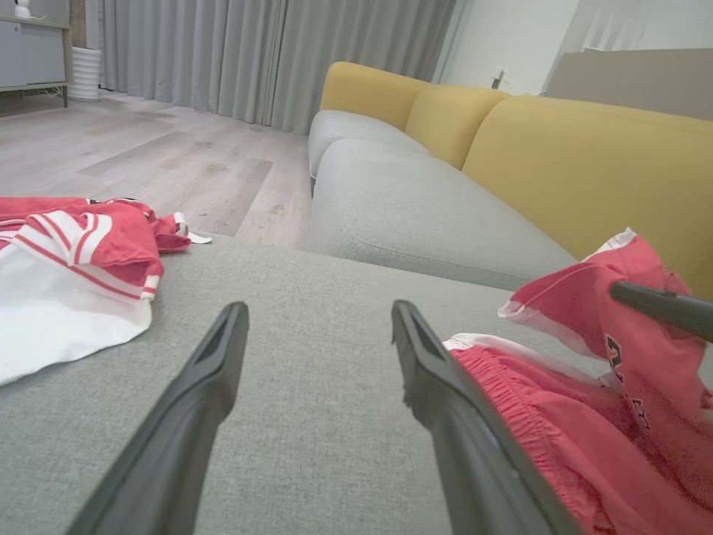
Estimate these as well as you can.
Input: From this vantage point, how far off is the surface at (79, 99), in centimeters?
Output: 256.7 cm
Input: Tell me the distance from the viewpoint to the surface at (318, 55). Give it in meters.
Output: 3.284 m
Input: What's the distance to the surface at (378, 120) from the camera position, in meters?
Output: 2.466 m
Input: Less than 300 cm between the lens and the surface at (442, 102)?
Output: yes
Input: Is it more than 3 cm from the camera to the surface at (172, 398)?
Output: yes
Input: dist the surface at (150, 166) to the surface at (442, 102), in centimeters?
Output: 156.0 cm
